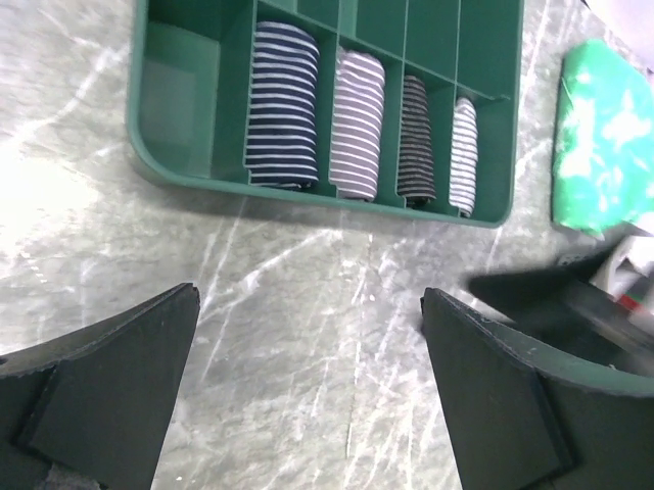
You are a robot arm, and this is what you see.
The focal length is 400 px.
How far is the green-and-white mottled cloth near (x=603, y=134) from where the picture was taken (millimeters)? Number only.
561
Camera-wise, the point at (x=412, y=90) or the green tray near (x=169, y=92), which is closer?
green tray near (x=169, y=92)
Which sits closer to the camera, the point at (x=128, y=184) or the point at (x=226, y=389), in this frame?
point at (x=128, y=184)
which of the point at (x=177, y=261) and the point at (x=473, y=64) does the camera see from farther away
point at (x=473, y=64)
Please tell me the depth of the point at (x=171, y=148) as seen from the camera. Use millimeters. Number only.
272
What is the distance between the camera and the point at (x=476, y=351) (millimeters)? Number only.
97
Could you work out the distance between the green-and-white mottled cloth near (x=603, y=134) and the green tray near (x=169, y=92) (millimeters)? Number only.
581
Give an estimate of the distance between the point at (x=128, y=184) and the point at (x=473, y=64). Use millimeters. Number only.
308
